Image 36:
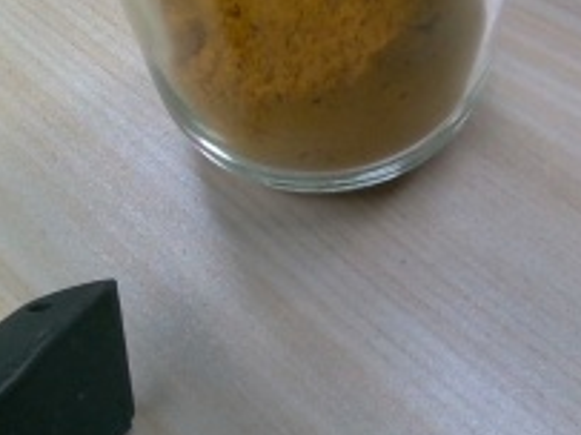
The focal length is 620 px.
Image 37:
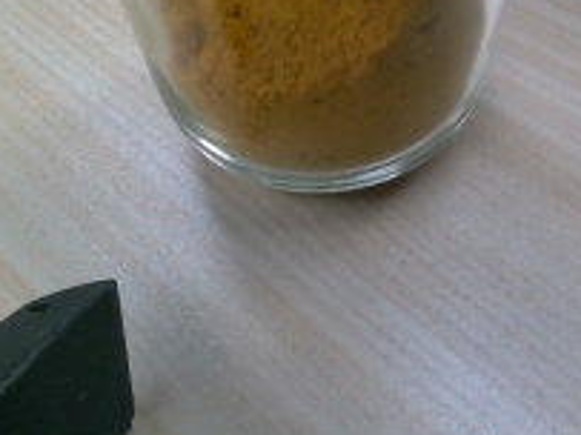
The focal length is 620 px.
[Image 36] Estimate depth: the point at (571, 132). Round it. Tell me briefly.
About 5 inches.

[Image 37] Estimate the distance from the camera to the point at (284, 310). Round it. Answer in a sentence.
The camera is 4 inches from the point at (284, 310).

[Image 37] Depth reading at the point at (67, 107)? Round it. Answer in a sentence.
That's 5 inches.

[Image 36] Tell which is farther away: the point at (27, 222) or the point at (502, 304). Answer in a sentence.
The point at (27, 222) is the more distant one.

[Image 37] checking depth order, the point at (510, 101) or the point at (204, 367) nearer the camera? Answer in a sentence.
The point at (204, 367) is in front.

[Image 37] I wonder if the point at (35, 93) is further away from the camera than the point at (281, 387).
yes

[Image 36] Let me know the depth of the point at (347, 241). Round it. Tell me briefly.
Approximately 5 inches.

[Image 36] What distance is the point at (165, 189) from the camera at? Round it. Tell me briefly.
About 5 inches.

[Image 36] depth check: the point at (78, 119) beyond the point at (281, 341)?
yes

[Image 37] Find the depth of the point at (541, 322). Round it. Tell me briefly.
Depth: 4 inches.

